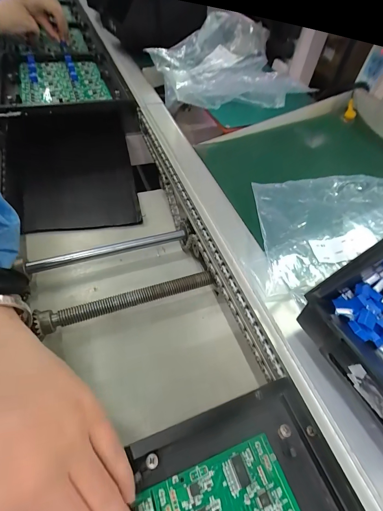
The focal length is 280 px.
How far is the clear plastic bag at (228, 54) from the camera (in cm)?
56.2
